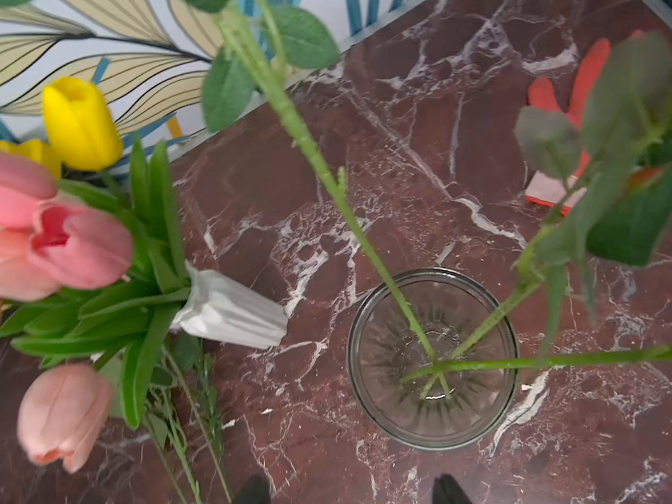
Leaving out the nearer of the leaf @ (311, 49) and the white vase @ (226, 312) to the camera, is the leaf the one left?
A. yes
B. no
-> B
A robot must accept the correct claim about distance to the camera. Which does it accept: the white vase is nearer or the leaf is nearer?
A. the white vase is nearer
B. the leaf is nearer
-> B
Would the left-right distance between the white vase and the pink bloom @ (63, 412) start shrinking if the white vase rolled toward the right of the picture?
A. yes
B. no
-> B
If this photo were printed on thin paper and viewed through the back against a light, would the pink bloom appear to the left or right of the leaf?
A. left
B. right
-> B
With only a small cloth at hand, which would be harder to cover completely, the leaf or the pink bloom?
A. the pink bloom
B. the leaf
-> A
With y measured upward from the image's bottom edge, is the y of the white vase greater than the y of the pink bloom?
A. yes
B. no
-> A
